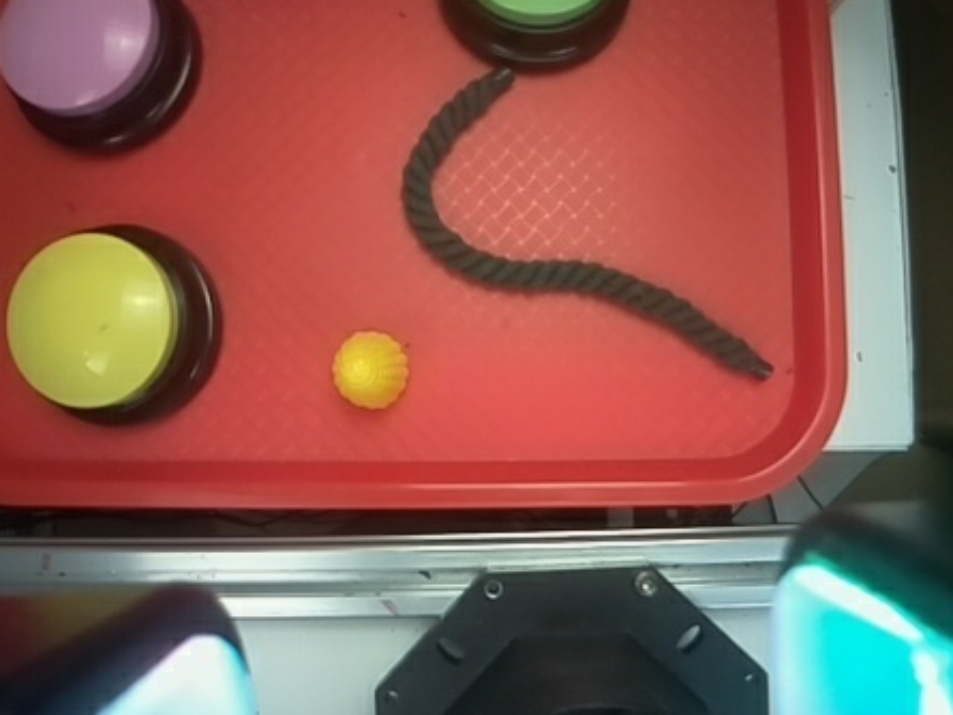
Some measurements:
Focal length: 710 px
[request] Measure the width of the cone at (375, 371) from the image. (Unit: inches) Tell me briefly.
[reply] The span of the cone at (375, 371) from edge to edge is 1.1 inches.
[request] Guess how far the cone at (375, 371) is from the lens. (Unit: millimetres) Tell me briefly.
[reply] Seen from the camera, the cone at (375, 371) lies at a depth of 270 millimetres.
